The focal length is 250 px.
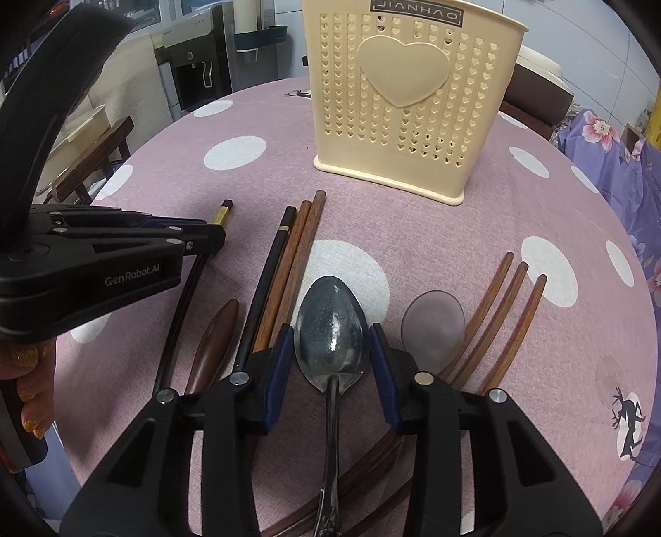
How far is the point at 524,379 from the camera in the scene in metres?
0.107

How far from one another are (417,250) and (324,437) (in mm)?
124

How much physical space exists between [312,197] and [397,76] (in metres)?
0.109

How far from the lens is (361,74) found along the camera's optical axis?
129mm

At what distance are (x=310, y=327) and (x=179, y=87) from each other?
3.533 feet

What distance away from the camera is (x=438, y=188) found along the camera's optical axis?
0.595 ft

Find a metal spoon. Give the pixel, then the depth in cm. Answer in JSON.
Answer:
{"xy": [333, 331], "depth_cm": 11.2}

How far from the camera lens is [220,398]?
2.55 inches

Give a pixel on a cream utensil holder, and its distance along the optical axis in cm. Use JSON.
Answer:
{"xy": [405, 103], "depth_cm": 13.5}

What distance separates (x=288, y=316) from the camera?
132 millimetres

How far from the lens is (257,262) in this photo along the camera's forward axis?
15.5cm

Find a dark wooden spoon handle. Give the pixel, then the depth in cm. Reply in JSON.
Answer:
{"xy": [215, 338], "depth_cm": 11.4}

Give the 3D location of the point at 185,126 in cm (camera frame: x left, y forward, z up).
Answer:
(22.1, 29.7, 21.4)

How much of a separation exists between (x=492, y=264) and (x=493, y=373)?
0.257 ft

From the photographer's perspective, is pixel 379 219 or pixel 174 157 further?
pixel 174 157

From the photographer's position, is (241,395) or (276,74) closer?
(241,395)

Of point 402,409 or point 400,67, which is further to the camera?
point 400,67

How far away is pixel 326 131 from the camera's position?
0.179 m

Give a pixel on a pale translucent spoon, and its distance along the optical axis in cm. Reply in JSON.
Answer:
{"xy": [433, 327], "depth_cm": 12.8}

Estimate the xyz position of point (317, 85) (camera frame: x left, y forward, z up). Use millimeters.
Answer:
(10, 146, 128)

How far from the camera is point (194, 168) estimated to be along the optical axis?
22.2cm
